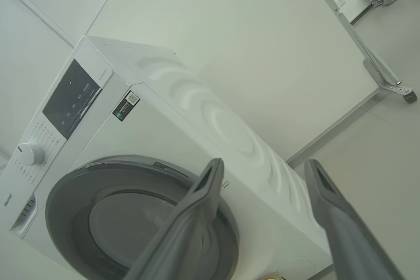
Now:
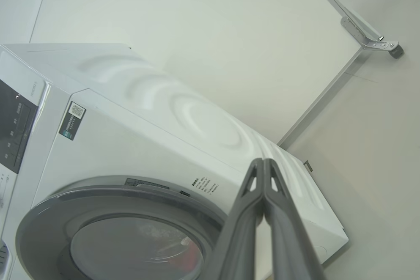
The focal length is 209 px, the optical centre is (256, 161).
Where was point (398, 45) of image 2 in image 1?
[412, 92]
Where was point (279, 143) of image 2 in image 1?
[288, 160]
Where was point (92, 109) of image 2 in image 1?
[145, 100]
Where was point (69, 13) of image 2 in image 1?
[129, 14]
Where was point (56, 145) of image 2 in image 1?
[107, 122]
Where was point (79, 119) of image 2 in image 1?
[132, 105]
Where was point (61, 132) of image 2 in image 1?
[114, 113]
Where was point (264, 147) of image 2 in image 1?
[274, 161]
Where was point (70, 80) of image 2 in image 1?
[131, 74]
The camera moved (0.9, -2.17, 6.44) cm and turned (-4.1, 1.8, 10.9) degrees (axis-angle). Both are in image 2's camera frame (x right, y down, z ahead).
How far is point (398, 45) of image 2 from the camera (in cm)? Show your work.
Match in image 1: (412, 92)
Lens distortion: small
Corrected for the turn = (412, 92) rotated by (4.1, -1.8, -10.9) degrees = (389, 49)
Parallax in x = 389 - 398 = -9 px, too small to triangulate
Estimated depth: about 74.8 cm
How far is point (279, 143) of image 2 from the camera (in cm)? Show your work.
Match in image 1: (288, 160)
Lens distortion: small
Corrected for the turn = (288, 160) rotated by (4.1, -1.8, -10.9) degrees = (279, 140)
Parallax in y = 140 - 143 = -3 px, too small to triangulate
Estimated depth: about 104.4 cm
